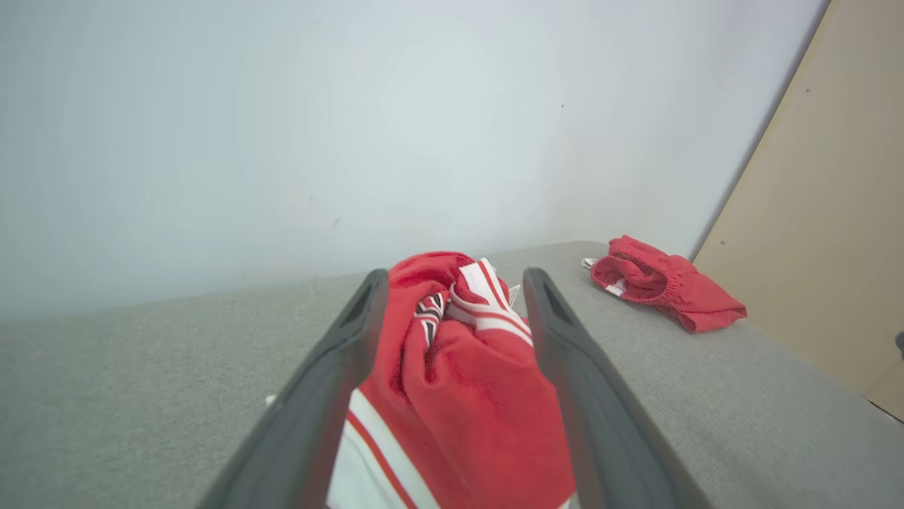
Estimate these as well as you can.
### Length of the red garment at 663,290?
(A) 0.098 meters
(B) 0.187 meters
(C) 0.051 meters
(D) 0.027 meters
B

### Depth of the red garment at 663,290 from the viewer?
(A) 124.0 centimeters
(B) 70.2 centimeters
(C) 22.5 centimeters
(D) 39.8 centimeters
D

